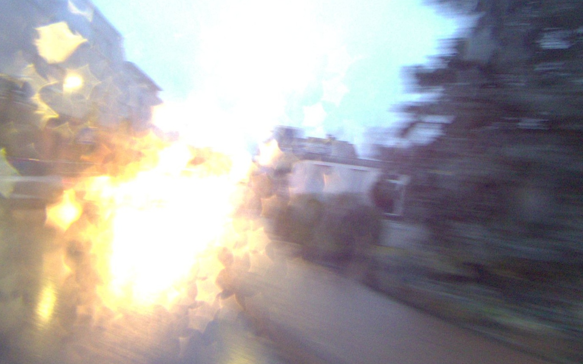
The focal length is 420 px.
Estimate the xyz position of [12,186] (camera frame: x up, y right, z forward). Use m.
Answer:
(-0.10, -6.76, 9.88)

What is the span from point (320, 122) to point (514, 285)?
7.39m

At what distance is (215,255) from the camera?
8620 mm

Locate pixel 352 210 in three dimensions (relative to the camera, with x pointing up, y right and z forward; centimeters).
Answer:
(-58, 130, 900)

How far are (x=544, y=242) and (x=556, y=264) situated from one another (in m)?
0.33

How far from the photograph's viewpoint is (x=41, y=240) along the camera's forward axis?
7.55 meters

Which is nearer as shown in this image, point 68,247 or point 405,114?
point 405,114

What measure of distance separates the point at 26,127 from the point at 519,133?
21.7 m

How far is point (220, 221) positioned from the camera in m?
17.3

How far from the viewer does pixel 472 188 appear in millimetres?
6465

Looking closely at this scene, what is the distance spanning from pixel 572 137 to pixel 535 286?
7.08 feet

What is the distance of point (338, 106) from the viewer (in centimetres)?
1289

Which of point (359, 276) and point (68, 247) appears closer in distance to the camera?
point (359, 276)

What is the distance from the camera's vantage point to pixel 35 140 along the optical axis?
2137 centimetres

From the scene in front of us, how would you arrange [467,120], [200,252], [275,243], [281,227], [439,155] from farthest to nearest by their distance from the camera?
1. [281,227]
2. [275,243]
3. [200,252]
4. [439,155]
5. [467,120]

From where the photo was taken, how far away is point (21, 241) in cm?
724

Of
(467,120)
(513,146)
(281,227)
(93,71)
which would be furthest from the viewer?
(93,71)

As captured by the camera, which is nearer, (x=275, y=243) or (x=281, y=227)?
(x=275, y=243)

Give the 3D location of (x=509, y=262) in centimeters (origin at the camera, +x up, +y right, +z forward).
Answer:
(-118, 329, 647)

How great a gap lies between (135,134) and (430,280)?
35.8 m

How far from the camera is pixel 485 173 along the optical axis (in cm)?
564

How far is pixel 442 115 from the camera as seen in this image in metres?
7.27

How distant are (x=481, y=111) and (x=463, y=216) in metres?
2.11
